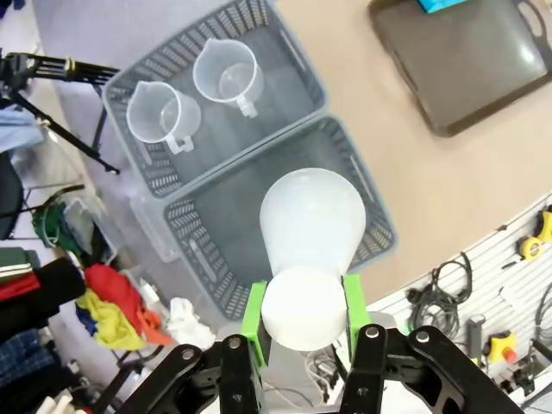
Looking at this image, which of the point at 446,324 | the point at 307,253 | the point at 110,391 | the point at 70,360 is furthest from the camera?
the point at 70,360

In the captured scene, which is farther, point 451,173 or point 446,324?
point 446,324

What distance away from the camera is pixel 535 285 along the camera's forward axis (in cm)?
68.5

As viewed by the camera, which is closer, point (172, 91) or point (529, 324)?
point (172, 91)

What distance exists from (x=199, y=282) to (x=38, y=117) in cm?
92.3

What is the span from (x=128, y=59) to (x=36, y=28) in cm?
97.1

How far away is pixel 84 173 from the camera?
5.023ft

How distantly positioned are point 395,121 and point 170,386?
0.55 meters

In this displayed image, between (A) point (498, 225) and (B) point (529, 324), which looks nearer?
(A) point (498, 225)

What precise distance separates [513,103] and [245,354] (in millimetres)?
641

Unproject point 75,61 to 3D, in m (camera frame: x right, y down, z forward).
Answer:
(-0.690, -0.512, 0.819)

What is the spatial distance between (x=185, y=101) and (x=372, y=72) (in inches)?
12.90

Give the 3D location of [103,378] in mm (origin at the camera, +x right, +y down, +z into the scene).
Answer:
(-1273, 1207, 1798)

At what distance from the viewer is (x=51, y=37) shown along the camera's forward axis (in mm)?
1418

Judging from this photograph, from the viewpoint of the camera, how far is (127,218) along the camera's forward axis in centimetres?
154.1

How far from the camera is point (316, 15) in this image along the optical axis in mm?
496

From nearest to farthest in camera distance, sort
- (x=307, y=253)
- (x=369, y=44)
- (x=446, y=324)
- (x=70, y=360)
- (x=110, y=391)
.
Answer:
(x=307, y=253) < (x=369, y=44) < (x=446, y=324) < (x=110, y=391) < (x=70, y=360)

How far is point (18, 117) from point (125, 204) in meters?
0.85

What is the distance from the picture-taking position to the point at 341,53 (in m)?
0.51

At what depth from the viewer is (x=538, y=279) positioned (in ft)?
2.23

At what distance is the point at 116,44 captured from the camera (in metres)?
1.41

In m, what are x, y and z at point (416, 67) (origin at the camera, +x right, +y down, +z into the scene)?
(0.253, -0.264, 0.494)

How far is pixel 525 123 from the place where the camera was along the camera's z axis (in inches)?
19.27
